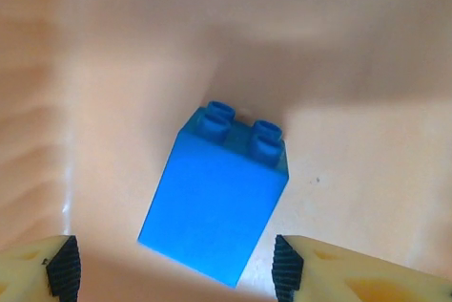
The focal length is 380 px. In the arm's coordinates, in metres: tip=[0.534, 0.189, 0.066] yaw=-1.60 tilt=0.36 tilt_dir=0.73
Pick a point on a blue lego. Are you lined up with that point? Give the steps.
Blue lego: at (224, 180)
Going straight down, the gripper lands at: (189, 226)
Error right in the picture ≈ 0.010 m
Error up in the picture ≈ 0.015 m
Picture right, in the arm's axes = (cos(yaw), sin(yaw)) = (cos(-1.60), sin(-1.60)) = (-0.029, -1.000)
Picture up, in the arm's axes = (-sin(yaw), cos(yaw)) = (1.000, -0.029)
Move = error right × picture right + error up × picture up = 0.010 × (-0.029, -1.000) + 0.015 × (1.000, -0.029) = (0.015, -0.010) m
New position = tip + move = (0.534, 0.189) + (0.015, -0.010) = (0.549, 0.179) m
Distance to move = √(0.015² + (-0.010)²) = 0.018 m
Lined up (within 0.02 m)? 0.018 < 0.02, so yes
